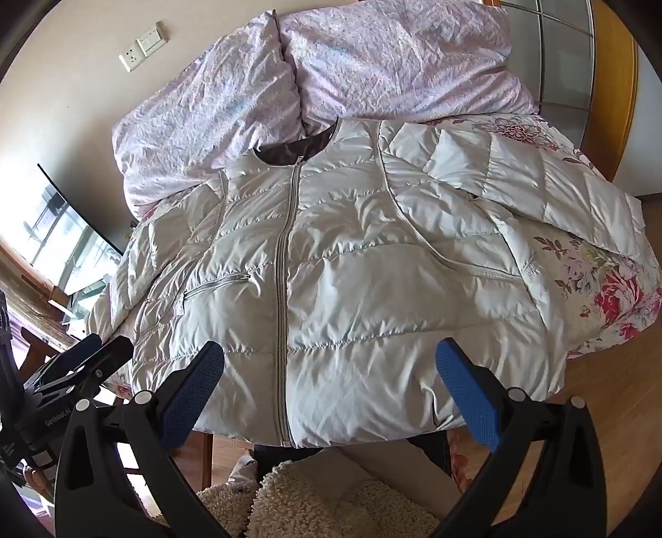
> does the point at (410, 305) sit further than 20 inches away from the lens
no
> Guess how far the point at (383, 409) is from the lens. No need to be exact.
7 inches
> Say the depth of the point at (408, 138). No need to be exact.
15 inches
> distance camera the point at (420, 140)
No need to be exact.
15 inches
> Can you tell if the point at (414, 281) is closer to the camera than the point at (326, 456)?
yes
> How far does the point at (200, 247) lie from the point of view of this shot? No need to be exact.
15 inches
> How far is it from the point at (414, 281) over to the point at (420, 140)? No need to be exact.
11 inches
